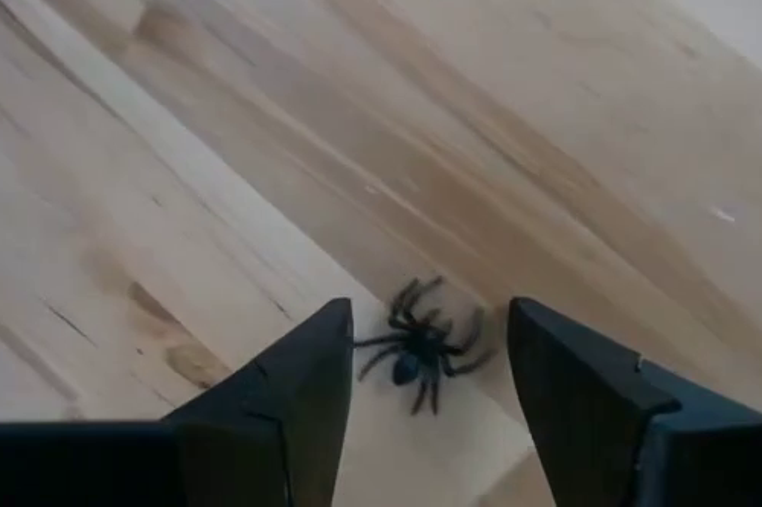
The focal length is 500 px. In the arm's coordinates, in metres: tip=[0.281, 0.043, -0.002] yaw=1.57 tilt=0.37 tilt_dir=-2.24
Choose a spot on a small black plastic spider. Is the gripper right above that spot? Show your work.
Small black plastic spider: pixel (418, 346)
Spot straight below the gripper: (445, 306)
Gap right in the image ≈ -0.006 m
Gap up in the image ≈ -0.011 m
Image right, in the arm's axes = (cos(yaw), sin(yaw)) = (cos(1.57), sin(1.57)) = (0.001, 1.000)
Image up, in the arm's axes = (-sin(yaw), cos(yaw)) = (-1.000, 0.001)
Move = gap right × image right + gap up × image up = -0.006 × (0.001, 1.000) + (-0.011) × (-1.000, 0.001) = (0.011, -0.006) m
New position = tip + move = (0.281, 0.043) + (0.011, -0.006) = (0.292, 0.037) m
Length of the move = √(0.011² + (-0.006)²) = 0.013 m
Lined up (within 0.02 m)? 0.013 < 0.02, so yes
